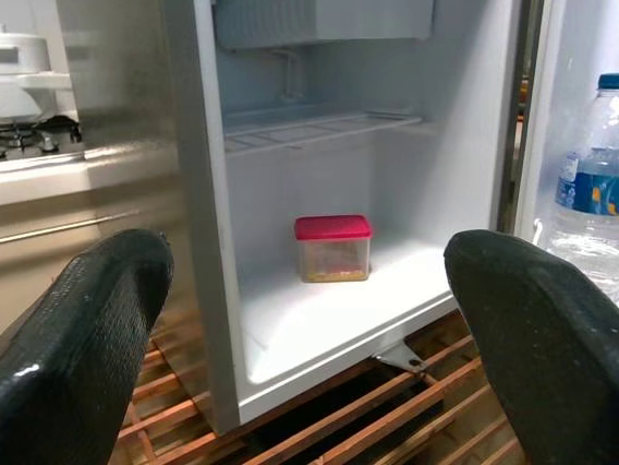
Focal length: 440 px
> How wide does the red-lidded container measure? No need to be exact.
8 centimeters
